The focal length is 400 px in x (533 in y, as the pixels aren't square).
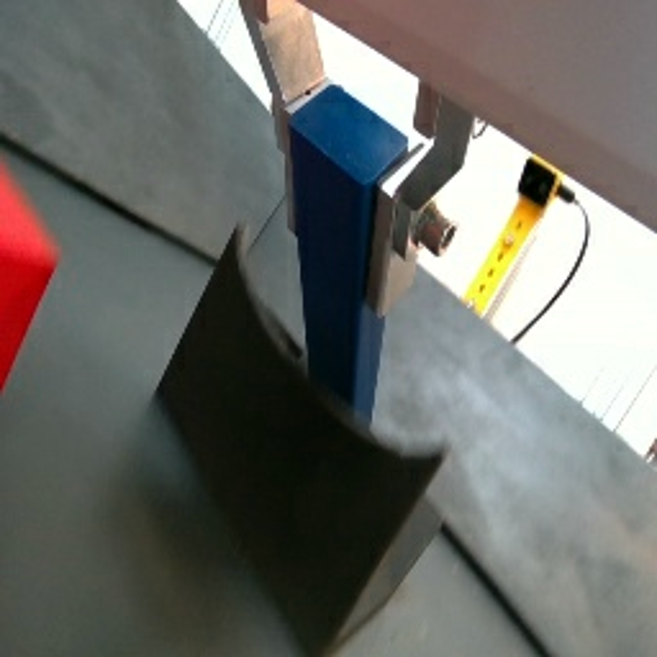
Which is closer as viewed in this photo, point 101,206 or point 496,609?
point 496,609

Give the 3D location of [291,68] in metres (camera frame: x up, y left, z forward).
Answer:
(0.059, 0.009, 0.119)

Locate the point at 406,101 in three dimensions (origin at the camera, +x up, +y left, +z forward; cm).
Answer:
(29.1, -14.5, 67.4)

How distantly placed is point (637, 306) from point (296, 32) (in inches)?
21.21

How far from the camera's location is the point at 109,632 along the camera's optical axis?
101mm

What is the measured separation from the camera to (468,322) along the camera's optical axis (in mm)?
467

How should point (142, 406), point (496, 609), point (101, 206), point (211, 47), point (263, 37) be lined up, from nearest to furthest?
1. point (263, 37)
2. point (142, 406)
3. point (496, 609)
4. point (101, 206)
5. point (211, 47)

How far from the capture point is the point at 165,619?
0.114m

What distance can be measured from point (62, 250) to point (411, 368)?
1.041 feet

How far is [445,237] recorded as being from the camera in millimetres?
106

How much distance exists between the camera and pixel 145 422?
0.174 metres

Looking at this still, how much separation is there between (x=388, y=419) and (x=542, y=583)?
0.156 m

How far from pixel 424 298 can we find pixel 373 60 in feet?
1.332

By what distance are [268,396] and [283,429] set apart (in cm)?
1.3

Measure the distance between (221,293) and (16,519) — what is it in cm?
10.0

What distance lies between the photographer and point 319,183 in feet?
0.395

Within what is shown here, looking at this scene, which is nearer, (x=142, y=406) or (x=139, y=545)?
(x=139, y=545)

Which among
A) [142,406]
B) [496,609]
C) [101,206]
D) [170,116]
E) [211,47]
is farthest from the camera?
[211,47]

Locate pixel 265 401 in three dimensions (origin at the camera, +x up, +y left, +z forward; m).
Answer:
(-0.022, 0.022, 0.164)

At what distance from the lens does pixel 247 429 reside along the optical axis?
16.6 centimetres

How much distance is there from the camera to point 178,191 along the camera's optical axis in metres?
0.414

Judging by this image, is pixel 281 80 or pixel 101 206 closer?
pixel 281 80

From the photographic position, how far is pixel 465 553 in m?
0.325
